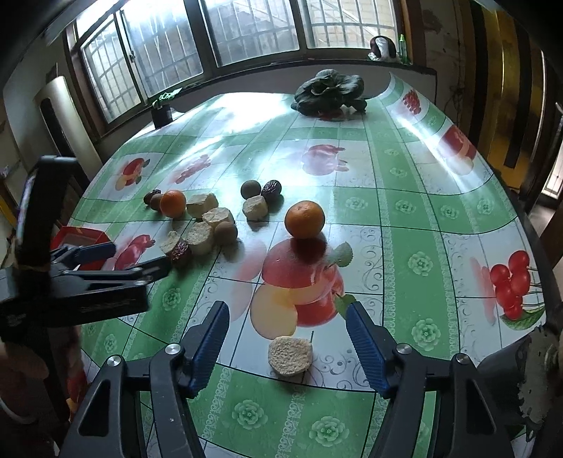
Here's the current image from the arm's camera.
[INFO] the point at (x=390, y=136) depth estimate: 30.1 centimeters
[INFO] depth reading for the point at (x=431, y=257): 15.3 centimeters
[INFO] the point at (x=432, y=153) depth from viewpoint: 23.9 centimeters
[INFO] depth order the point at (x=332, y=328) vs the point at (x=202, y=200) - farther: the point at (x=202, y=200)
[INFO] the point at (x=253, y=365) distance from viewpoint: 13.0 centimeters
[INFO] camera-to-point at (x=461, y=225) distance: 16.4 centimeters
